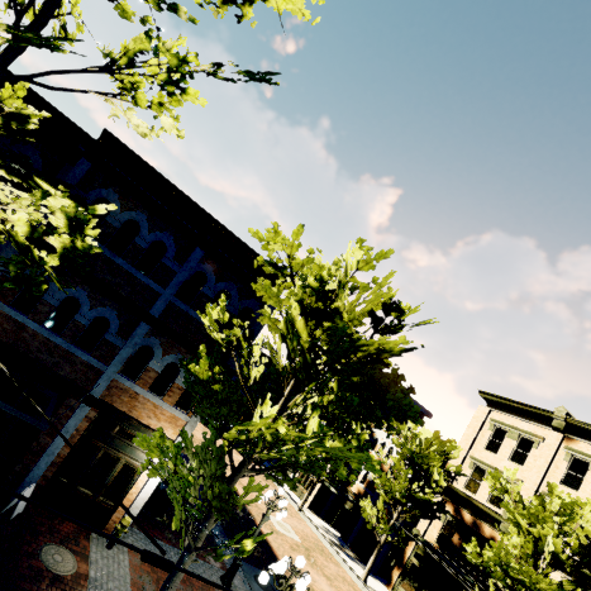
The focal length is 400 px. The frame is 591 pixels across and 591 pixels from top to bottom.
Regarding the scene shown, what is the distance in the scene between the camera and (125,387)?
38.3 feet

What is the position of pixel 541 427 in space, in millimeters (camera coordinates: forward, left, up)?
(27019, -15356, -8360)

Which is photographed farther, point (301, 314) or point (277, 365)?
point (277, 365)

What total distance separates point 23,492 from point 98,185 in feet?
27.9

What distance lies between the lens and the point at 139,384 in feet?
38.9

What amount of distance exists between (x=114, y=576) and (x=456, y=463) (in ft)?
82.4

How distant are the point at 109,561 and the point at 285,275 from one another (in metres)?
9.46

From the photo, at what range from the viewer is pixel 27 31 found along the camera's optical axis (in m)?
7.14

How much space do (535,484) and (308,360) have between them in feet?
77.1

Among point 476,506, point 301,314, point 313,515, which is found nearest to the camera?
point 301,314

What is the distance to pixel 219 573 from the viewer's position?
46.7ft

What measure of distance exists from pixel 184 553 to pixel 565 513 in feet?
57.9

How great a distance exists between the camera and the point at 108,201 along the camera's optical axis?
1142 cm

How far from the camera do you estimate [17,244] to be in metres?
6.82

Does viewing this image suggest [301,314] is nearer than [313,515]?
Yes

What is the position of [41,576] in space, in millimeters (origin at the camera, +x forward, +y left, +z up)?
(8732, 5843, -6433)

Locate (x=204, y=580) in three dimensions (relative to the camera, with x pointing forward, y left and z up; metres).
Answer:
(2.89, 0.68, -2.08)

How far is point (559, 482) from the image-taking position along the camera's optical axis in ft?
80.6

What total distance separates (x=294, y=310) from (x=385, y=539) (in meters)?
23.2

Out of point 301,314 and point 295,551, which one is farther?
point 295,551

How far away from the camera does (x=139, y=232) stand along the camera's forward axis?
1167 centimetres

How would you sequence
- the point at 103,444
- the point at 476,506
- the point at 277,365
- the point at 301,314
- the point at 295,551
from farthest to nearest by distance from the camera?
the point at 476,506
the point at 295,551
the point at 103,444
the point at 277,365
the point at 301,314

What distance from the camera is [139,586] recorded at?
1072cm
